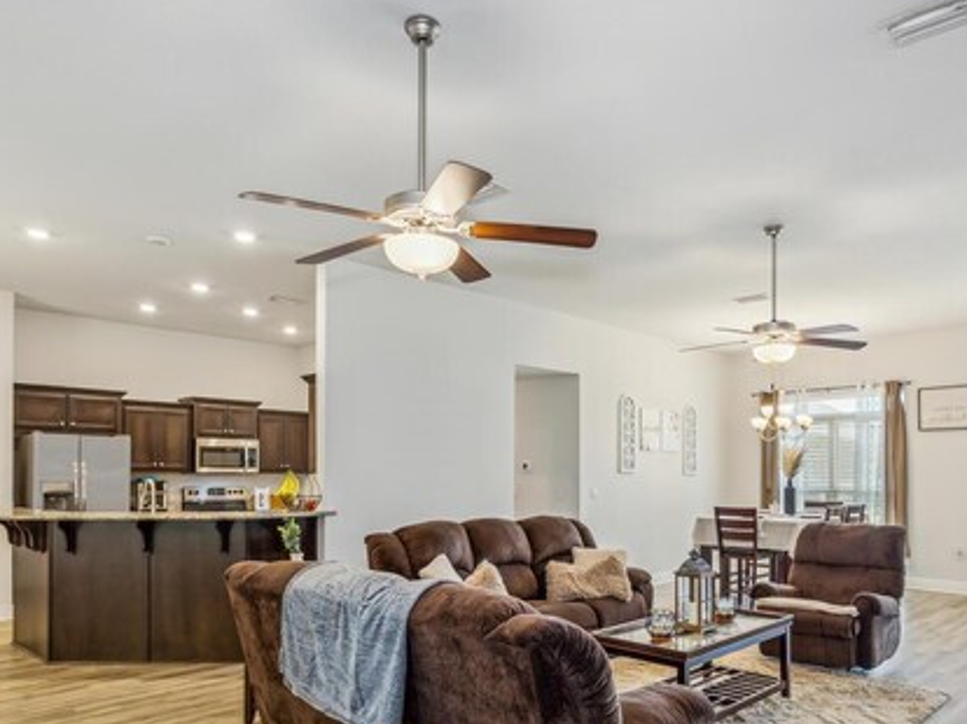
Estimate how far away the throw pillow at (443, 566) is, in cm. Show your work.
Opposite edges: (418, 574), (463, 578)
Real size: about 30.6 cm
Size in pixels = sqrt((463 - 418)^2 + (578 - 574)^2) = 45 px
Focal length: about 750 px
Depth = focal length * real size / size in pixels = 750 * 30.6 / 45 = 510.0 cm
